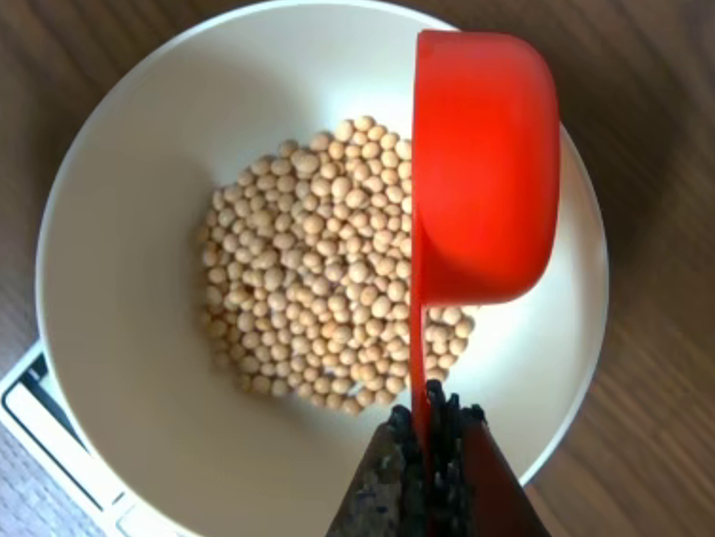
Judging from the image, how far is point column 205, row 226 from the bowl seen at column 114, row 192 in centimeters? about 4.4 cm
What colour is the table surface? Brown
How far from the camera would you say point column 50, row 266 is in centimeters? about 19.1 cm
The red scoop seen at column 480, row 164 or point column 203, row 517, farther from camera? point column 203, row 517
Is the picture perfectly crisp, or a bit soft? A bit soft and slightly blurry
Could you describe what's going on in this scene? A dark gripper holds a red scoop by its handle over a white bowl containing small, round, beige beans or seeds. The bowl is on a brown wood-grain surface, and part of a white and dark object shows at the lower left.
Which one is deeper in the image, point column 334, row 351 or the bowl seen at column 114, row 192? point column 334, row 351
